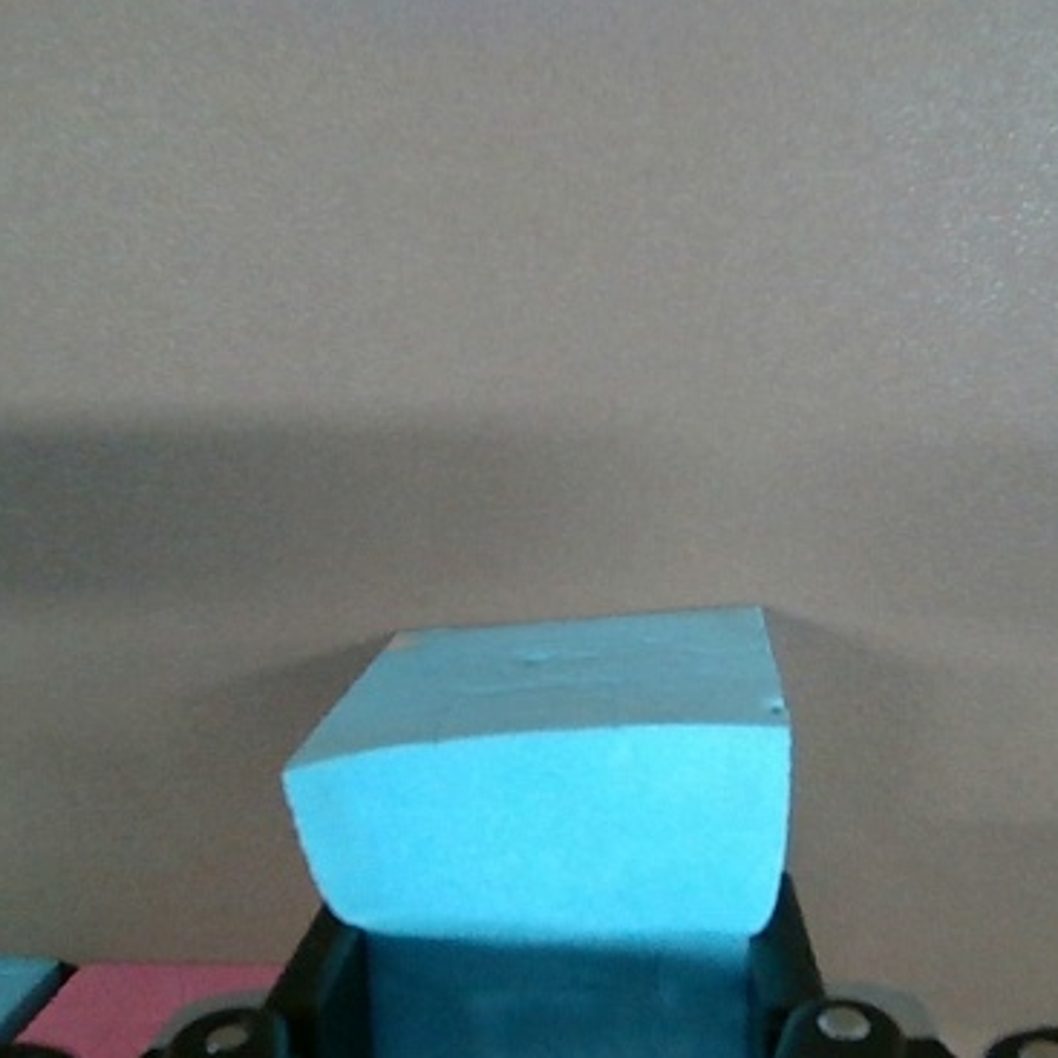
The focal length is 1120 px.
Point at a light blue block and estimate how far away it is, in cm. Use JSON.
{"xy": [578, 779], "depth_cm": 13.0}
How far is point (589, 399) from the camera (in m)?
0.185
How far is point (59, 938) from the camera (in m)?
0.206
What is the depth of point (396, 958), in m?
0.136
